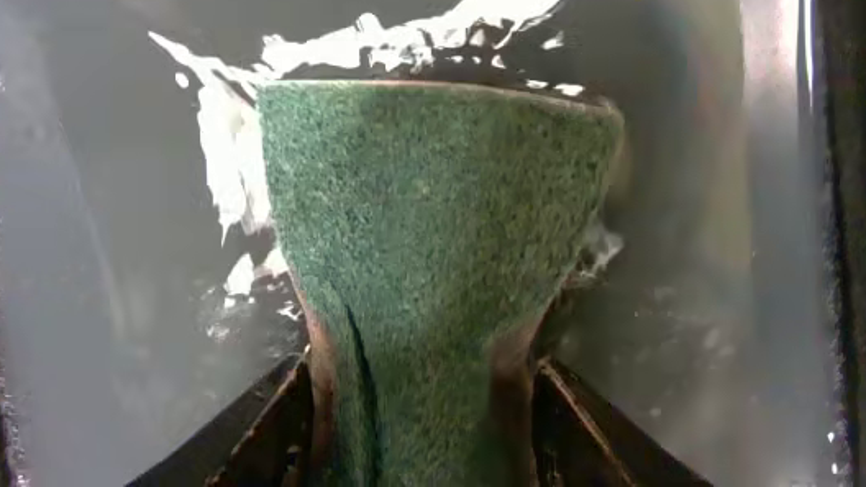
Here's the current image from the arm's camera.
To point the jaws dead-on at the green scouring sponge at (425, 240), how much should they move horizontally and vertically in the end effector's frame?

right 1 millimetre, then up 32 millimetres

